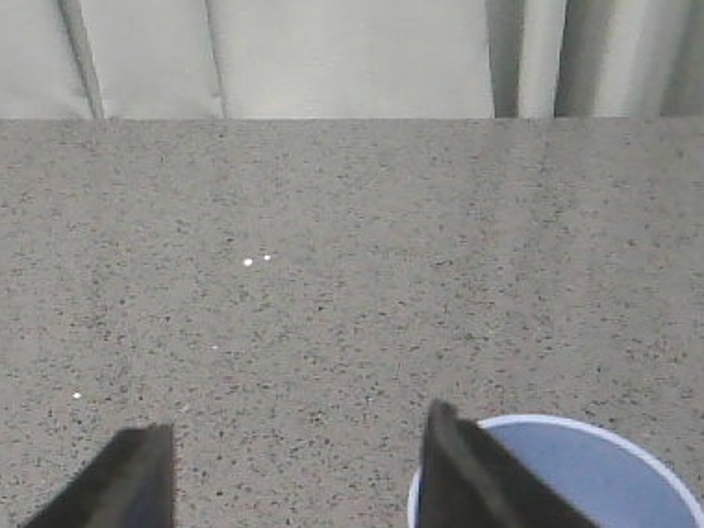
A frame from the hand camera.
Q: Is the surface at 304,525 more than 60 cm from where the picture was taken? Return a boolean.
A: false
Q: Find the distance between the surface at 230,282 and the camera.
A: 50.1 cm
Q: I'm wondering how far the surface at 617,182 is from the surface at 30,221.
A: 36.9 cm
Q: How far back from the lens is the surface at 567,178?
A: 59.6 cm
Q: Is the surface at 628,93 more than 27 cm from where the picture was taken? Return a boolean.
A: true
